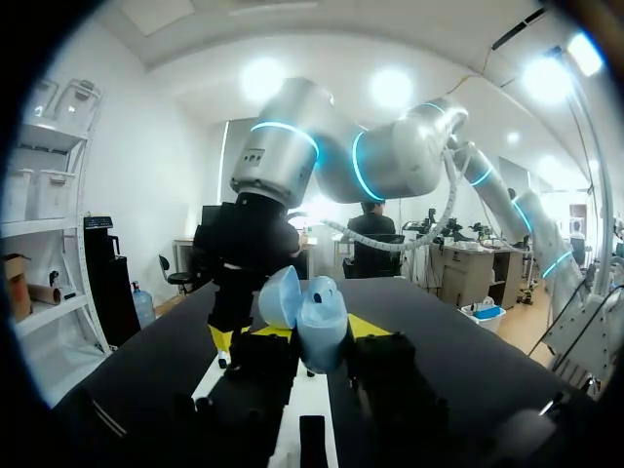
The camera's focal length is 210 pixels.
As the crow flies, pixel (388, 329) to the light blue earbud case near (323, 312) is 316 mm.
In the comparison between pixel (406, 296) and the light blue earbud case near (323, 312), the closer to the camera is the light blue earbud case near (323, 312).
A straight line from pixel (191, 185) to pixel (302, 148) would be 2767 mm long.
